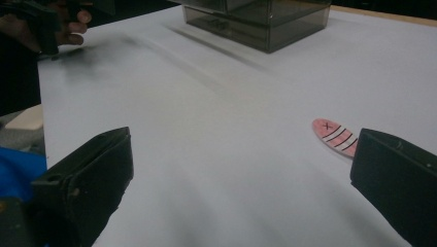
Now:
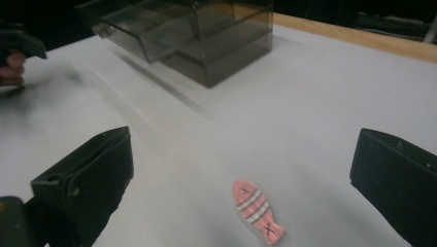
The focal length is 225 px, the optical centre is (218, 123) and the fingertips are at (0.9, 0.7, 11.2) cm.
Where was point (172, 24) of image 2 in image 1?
out of view
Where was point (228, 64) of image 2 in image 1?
[288, 32]
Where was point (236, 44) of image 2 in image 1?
[298, 14]
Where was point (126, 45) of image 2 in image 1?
[199, 3]
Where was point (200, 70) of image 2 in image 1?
[262, 34]
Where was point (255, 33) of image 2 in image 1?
[315, 6]
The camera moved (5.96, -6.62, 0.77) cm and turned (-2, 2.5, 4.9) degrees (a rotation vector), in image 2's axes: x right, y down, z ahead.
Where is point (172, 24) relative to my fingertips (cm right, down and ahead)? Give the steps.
Same point in image 1: out of view, so can't triangulate
Depth ≈ 23.2 cm
Right of the camera = (x - centre x) × depth / focal length = (172 - 218) × 23.2 / 225 = -4.7 cm
Down from the camera = (y - centre y) × depth / focal length = (24 - 123) × 23.2 / 225 = -10.2 cm
Offset = (right, down, depth) - fingertips = (-4.7, -10.2, 23.2) - (0.9, 0.7, 11.2) = (-5.6, -10.9, 12.0) cm
Between the fingers? no
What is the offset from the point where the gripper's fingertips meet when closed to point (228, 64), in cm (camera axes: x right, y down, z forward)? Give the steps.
Same point in image 1: (288, 32)
Lens distortion: small
With the camera's turn undone = (288, 32) rotated by (2, -2.5, -4.9) degrees = (270, 19)
Shift in y = 19 - 64 = -45 px
Pixels from centre = 19 - 123 = -104 px
Depth = (focal length × move down - pixels from centre × move ahead) / shift = (225 × (-6.62) - (-104) × 0.77) / (-45) = (-1489.5 - (-80.08)) / (-45) = -1409.42 / (-45) = 31.3 cm
Right of the camera = (x - centre x) × depth / focal length = (228 - 218) × 31.3 / 225 = 1.4 cm
Down from the camera = (y - centre y) × depth / focal length = (64 - 123) × 31.3 / 225 = -8.2 cm
Offset = (right, down, depth) - fingertips = (1.4, -8.2, 31.3) - (0.9, 0.7, 11.2) = (0.5, -8.9, 20.1) cm
Between the fingers? no
